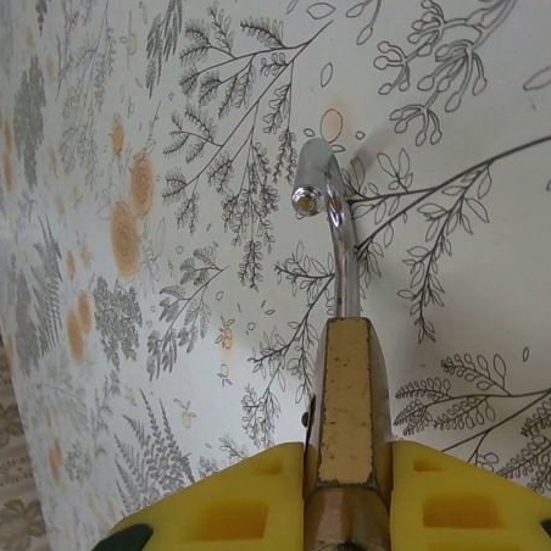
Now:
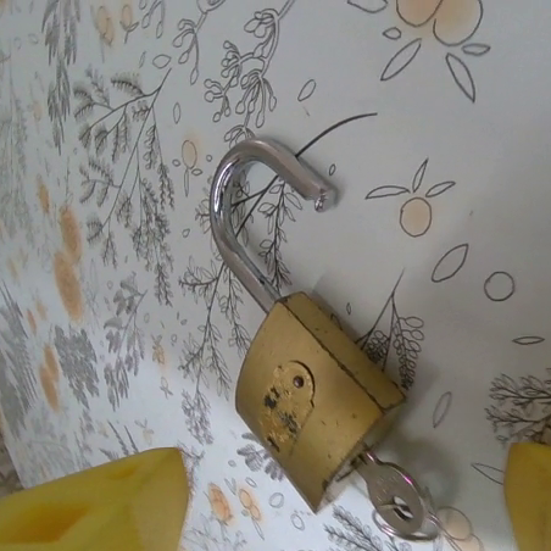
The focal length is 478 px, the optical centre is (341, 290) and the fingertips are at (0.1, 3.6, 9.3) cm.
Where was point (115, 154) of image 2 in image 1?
[224, 108]
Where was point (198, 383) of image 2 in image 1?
[270, 382]
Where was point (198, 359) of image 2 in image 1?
[278, 356]
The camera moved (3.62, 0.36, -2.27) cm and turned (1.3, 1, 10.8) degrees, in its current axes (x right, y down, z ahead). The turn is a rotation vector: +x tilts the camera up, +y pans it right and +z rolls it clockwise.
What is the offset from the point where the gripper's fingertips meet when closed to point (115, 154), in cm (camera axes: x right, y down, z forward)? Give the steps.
Match in image 1: (224, 108)
Lens distortion: small
Without the rotation = (224, 108) rotated by (-1.3, -1, -10.8) degrees = (185, 145)
Parallax in x = 185 − 115 = 70 px
Pixels from centre = 185 − 341 = -156 px
Depth = (focal length × move right − pixels from centre × move ahead) / parallax = (478 × 3.62 − (-156) × (-2.27)) / 70 = (1730.36 − 354.12) / 70 = 1376.24 / 70 = 19.7 cm
Right of the camera = (x − centre x) × depth / focal length = (115 − 341) × 19.7 / 478 = -9.3 cm
Down from the camera = (y − centre y) × depth / focal length = (154 − 290) × 19.7 / 478 = -5.6 cm
From the fingertips = (right, down, depth) − fingertips = (-9.3, -5.6, 19.7) − (0.1, 3.6, 9.3) = (-9.4, -9.2, 10.4) cm
Between the fingers? no
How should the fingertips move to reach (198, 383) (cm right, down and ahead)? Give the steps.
Match in image 1: (270, 382)
Lens distortion: small
Without the rotation = (270, 382) rotated by (-1.3, -1, -10.8) degrees = (281, 406)
Parallax in x = 281 − 198 = 83 px
Pixels from centre = 281 − 341 = -60 px
Depth = (focal length × move right − pixels from centre × move ahead) / parallax = (478 × 3.62 − (-60) × (-2.27)) / 83 = (1730.36 − 136.2) / 83 = 1594.16 / 83 = 19.2 cm
Right of the camera = (x − centre x) × depth / focal length = (198 − 341) × 19.2 / 478 = -5.7 cm
Down from the camera = (y − centre y) × depth / focal length = (383 − 290) × 19.2 / 478 = 3.7 cm
From the fingertips = (right, down, depth) − fingertips = (-5.7, 3.7, 19.2) − (0.1, 3.6, 9.3) = (-5.8, 0.1, 9.9) cm
Between the fingers? no
